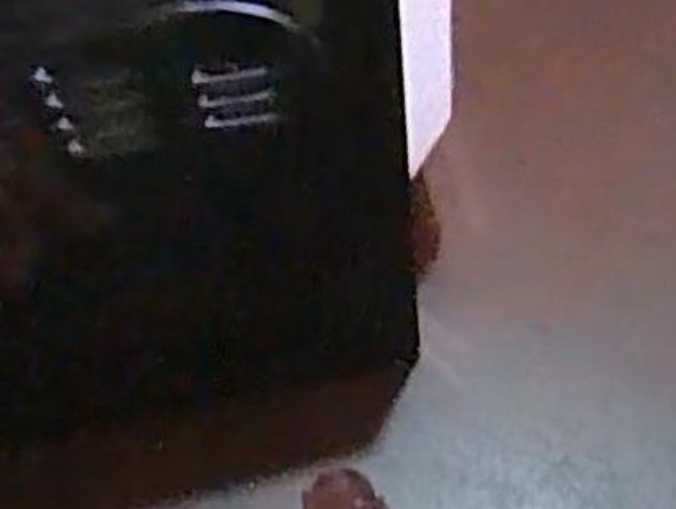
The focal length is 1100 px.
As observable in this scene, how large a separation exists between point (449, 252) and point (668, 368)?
11.8cm

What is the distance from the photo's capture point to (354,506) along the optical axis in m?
0.455

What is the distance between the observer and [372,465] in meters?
0.465

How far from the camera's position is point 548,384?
488mm

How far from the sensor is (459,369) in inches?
19.47

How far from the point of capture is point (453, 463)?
1.533 feet

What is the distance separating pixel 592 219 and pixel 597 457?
125 millimetres

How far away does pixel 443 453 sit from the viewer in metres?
0.470

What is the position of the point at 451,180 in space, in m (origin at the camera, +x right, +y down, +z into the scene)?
(0.056, -0.036, 0.542)

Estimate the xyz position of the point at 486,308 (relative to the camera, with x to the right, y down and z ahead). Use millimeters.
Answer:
(69, 25, 510)

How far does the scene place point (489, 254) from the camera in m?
0.525

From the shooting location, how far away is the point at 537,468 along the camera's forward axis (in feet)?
1.524

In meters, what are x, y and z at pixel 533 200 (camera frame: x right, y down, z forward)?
(0.096, -0.027, 0.536)

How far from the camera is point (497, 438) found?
47.4 cm
